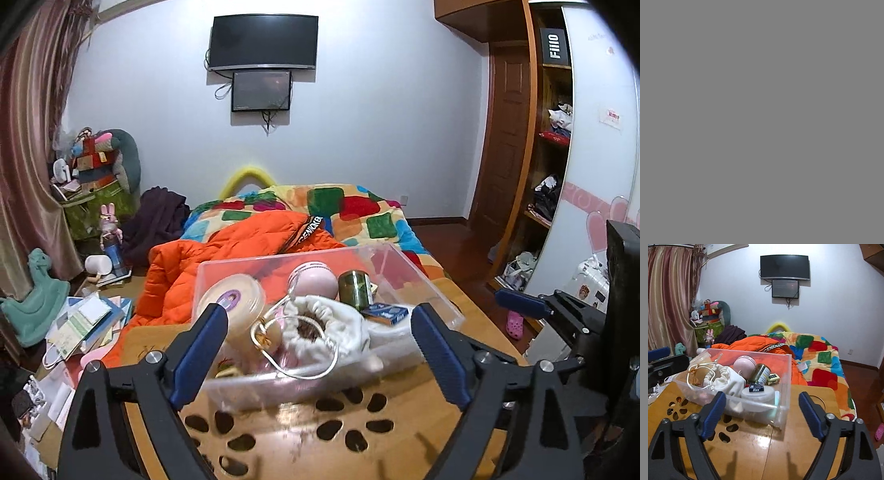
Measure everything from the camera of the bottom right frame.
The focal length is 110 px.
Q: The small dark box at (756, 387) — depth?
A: 19.5 centimeters
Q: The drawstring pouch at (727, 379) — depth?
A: 19.2 centimeters
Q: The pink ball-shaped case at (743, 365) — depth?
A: 27.4 centimeters
